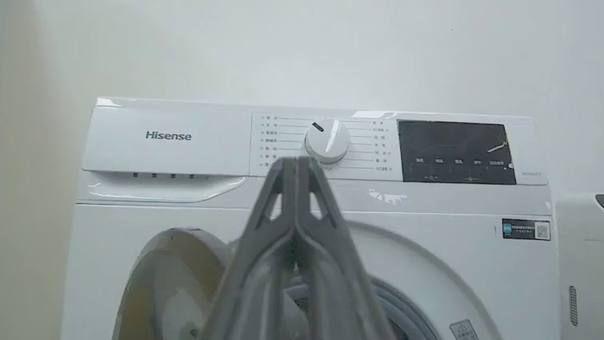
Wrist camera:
what depth is the point at (85, 330) at
Reply in plain English.
=> I'd estimate 17.6 inches.
Quick one: depth of the point at (331, 42)? Reply in plain English.
=> Around 39.4 inches.
From the camera's viewpoint, is the point at (345, 38) closer in than the point at (218, 178)?
=> no
is the camera less than 42 inches away from the point at (111, 277)
=> yes
How far back from the lens is the point at (350, 166)? Reply in plain English.
=> Around 19.9 inches.
How far would I have to move to get from the point at (350, 166) to the point at (445, 120) in a straight line? Reply in plain English.
=> Around 5.8 inches, point to point.
